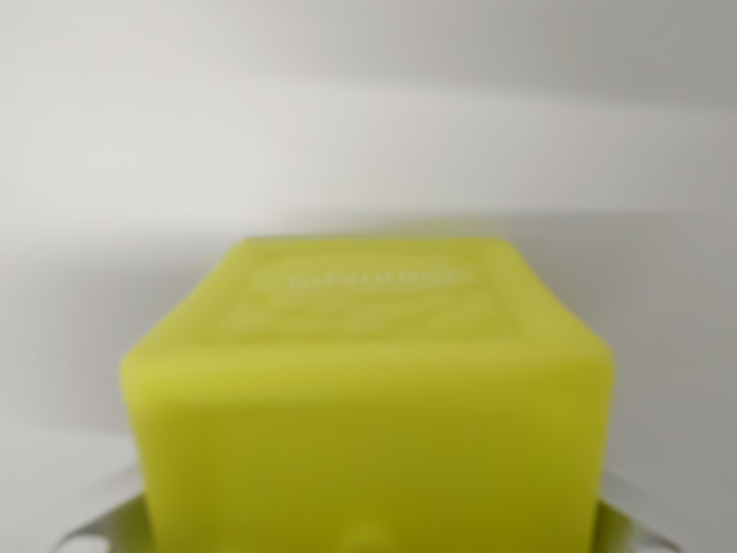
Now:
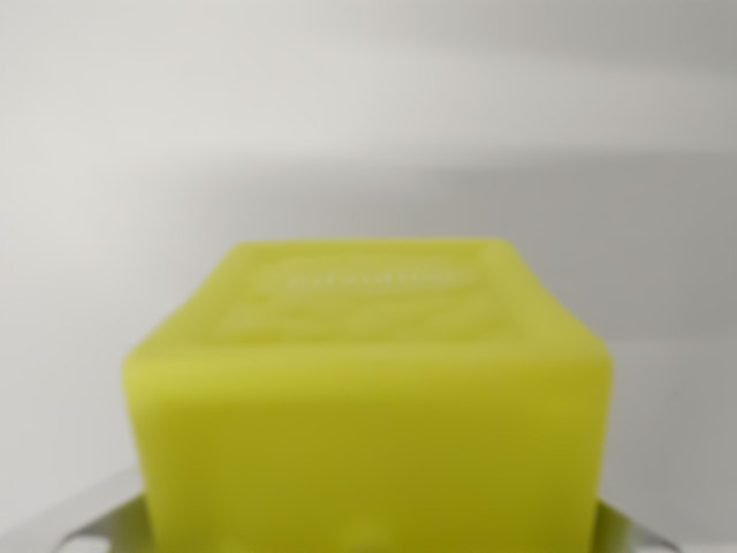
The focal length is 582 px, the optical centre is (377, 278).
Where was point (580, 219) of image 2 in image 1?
[688, 277]
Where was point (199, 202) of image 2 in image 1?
[105, 252]
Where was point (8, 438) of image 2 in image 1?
out of view
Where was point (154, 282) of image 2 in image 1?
[43, 370]
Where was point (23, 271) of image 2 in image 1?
out of view
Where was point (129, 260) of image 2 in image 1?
[4, 338]
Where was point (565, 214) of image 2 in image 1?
[665, 270]
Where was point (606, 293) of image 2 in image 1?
[719, 384]
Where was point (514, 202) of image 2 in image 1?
[586, 251]
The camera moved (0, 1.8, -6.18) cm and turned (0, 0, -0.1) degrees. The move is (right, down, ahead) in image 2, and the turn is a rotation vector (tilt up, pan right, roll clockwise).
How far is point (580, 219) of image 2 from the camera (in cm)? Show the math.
Match in image 1: (688, 277)
Lens distortion: small
With the camera's turn undone = (688, 277) rotated by (0, 0, 0.1) degrees = (688, 278)
Disparity in x = 688 - 580 = 108 px
Pixels from centre = 688 - 377 = 311 px
Depth = (focal length * move right - pixels from centre * move ahead) / disparity = (582 * 0 - 311 * (-6.18)) / 108 = (0 - (-1921.98)) / 108 = 1921.98 / 108 = 17.8 cm
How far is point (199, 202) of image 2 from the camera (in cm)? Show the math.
Match in image 1: (105, 252)
Lens distortion: small
With the camera's turn undone = (105, 252) rotated by (0, 0, 0.1) degrees = (105, 252)
Disparity in x = 105 - 199 = -94 px
Pixels from centre = 105 - 377 = -272 px
Depth = (focal length * move right - pixels from centre * move ahead) / disparity = (582 * 0 - (-272) * (-6.18)) / (-94) = (0 - 1680.96) / (-94) = -1680.96 / (-94) = 17.9 cm
